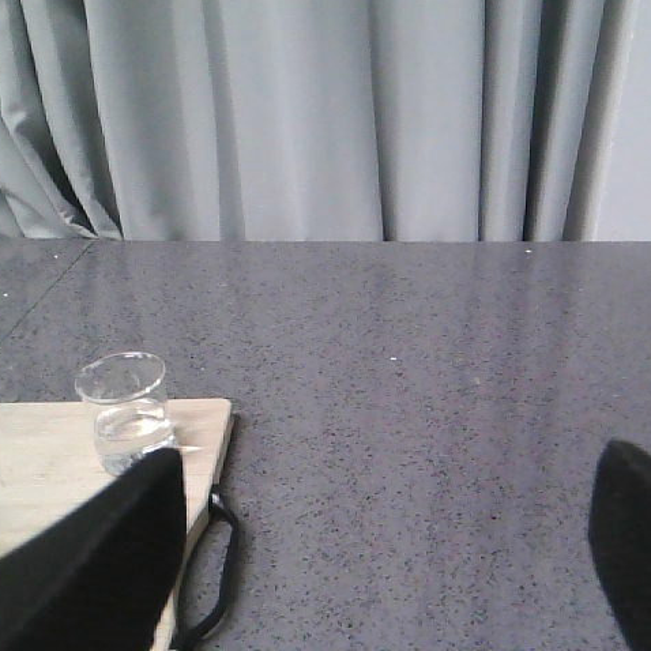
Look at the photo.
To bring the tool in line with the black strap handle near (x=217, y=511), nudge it left.
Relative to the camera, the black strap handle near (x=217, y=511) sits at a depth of 3.5 inches.
